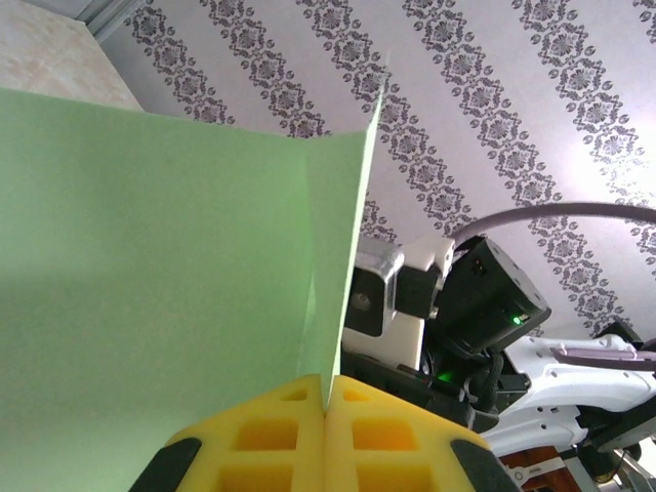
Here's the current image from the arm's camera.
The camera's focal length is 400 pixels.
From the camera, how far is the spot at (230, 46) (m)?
0.687 metres
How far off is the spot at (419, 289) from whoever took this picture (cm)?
19.1 centimetres
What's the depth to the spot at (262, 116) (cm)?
70.9 centimetres
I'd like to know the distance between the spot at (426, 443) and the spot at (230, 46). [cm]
75.0 centimetres
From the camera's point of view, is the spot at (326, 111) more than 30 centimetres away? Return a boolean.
True
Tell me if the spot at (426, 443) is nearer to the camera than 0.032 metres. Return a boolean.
False
